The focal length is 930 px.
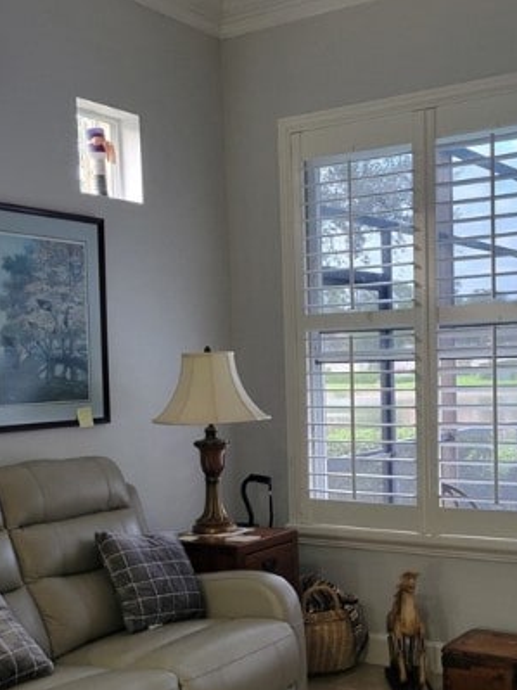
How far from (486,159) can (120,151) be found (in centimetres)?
159

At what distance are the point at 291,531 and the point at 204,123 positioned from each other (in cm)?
202

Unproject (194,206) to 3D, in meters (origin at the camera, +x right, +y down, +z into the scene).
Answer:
(-0.30, -0.65, 4.53)

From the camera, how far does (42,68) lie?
12.4ft

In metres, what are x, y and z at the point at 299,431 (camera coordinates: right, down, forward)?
(0.20, 0.41, 4.43)

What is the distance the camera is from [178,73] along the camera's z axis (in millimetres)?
4476

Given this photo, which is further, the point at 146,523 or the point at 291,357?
the point at 291,357

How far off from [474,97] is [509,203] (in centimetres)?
49

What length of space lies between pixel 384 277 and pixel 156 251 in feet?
3.38

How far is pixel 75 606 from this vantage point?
10.4ft

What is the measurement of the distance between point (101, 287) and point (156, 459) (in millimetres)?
813

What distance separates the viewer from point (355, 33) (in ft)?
14.2

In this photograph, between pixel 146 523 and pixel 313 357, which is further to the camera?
pixel 313 357

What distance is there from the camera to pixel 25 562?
3.16 m

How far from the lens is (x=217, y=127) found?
4707 millimetres

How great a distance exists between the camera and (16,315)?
3.58m

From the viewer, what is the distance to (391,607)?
4083 mm

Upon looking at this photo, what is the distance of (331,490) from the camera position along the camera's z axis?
4328 mm

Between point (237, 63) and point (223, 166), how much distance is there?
50 cm

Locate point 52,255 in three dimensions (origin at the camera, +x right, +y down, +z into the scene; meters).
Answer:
(-0.80, -0.34, 3.74)
